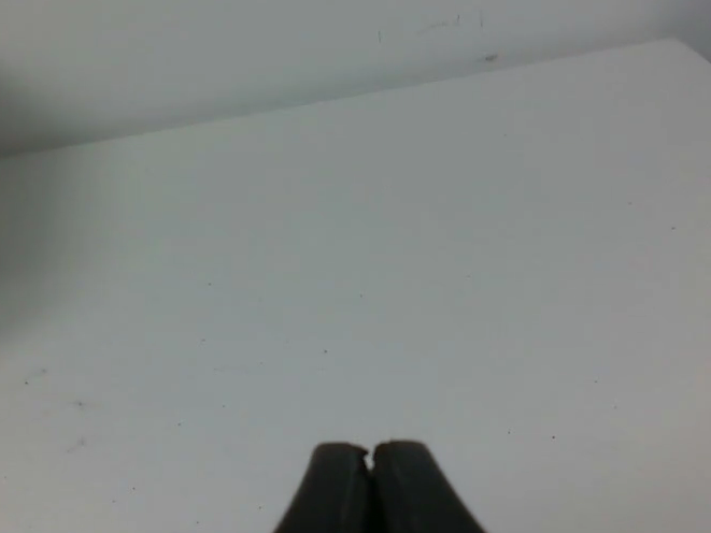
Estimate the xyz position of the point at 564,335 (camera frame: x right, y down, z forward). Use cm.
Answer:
(8.2, 2.7, 38.5)

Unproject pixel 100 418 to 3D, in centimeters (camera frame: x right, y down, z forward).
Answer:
(-9.8, 5.8, 37.3)

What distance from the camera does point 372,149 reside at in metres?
0.533

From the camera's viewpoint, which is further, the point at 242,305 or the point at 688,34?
the point at 688,34

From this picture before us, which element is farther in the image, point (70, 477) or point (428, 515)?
point (70, 477)

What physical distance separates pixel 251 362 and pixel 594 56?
331 mm

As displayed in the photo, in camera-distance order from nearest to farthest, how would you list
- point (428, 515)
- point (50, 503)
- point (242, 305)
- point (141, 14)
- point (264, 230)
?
point (428, 515), point (50, 503), point (242, 305), point (264, 230), point (141, 14)

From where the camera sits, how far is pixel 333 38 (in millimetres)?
581

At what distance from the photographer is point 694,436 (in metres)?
0.333

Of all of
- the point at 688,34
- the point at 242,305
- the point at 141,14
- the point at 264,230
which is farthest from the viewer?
the point at 688,34

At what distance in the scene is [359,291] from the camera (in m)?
0.423

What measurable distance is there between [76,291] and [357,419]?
16.3cm

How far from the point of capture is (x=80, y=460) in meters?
0.356

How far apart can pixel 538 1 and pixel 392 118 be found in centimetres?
12.0

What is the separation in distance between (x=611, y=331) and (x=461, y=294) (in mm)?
64

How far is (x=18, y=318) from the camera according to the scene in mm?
436

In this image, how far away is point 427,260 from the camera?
0.439 m

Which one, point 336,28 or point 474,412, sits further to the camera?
point 336,28

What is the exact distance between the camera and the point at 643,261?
1.378ft

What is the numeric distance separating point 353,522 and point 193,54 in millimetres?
508

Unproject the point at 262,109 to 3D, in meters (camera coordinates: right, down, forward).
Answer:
(-0.057, -0.097, 0.599)

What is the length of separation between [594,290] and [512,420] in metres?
0.086

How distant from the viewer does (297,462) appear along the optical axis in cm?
34.3
